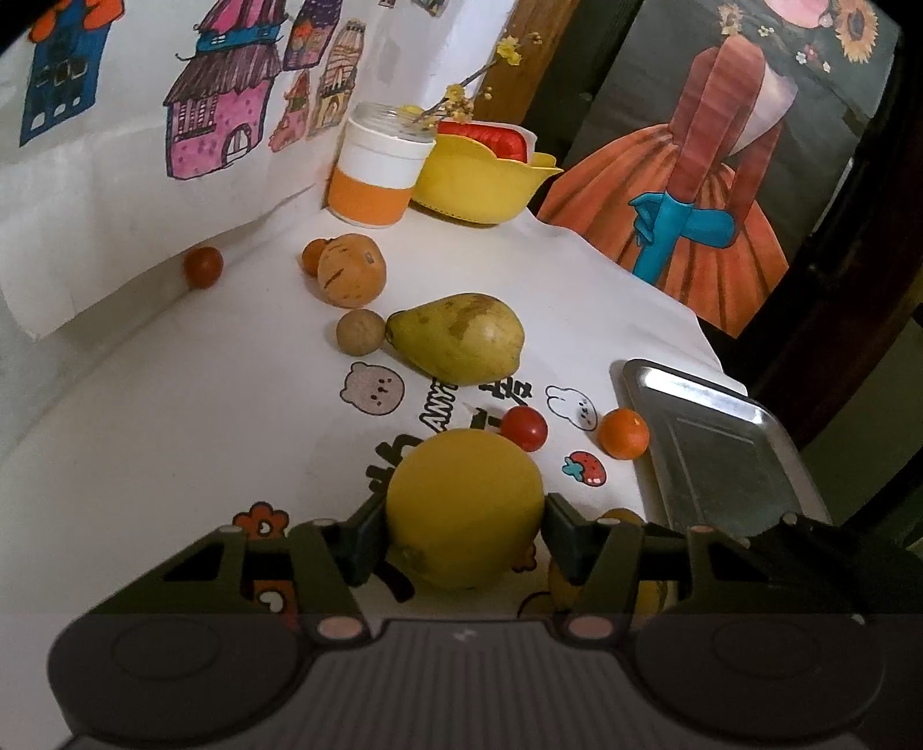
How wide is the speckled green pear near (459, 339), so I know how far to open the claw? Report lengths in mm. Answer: ~49 millimetres
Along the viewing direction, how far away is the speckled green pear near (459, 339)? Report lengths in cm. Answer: ~21.6 centimetres
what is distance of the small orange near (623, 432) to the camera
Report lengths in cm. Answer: ~24.5 centimetres
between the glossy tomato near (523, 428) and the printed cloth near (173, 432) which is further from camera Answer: the glossy tomato
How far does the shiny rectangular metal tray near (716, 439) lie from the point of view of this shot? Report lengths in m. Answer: ~0.313 metres
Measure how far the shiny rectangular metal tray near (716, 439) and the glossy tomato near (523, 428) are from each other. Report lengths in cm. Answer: ~20.4 centimetres
